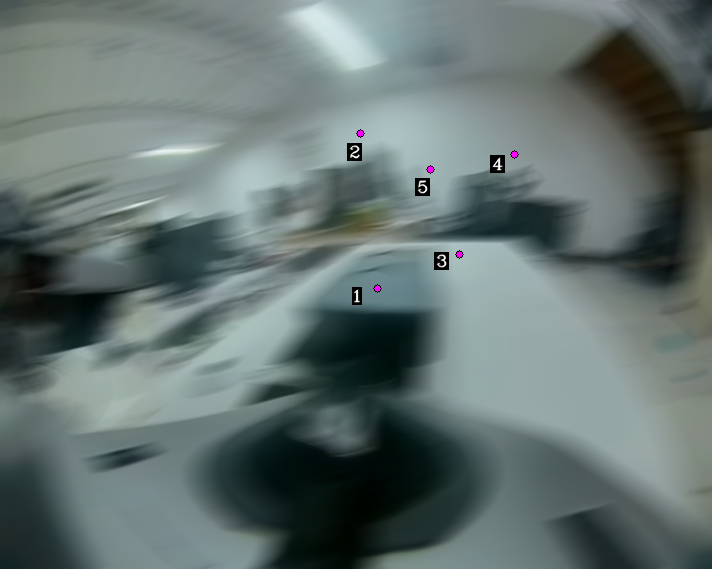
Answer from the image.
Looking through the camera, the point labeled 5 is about 2.90 metres away.
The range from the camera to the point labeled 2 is 2.95 metres.
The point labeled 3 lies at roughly 0.57 metres from the camera.
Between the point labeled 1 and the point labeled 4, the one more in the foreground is the point labeled 1.
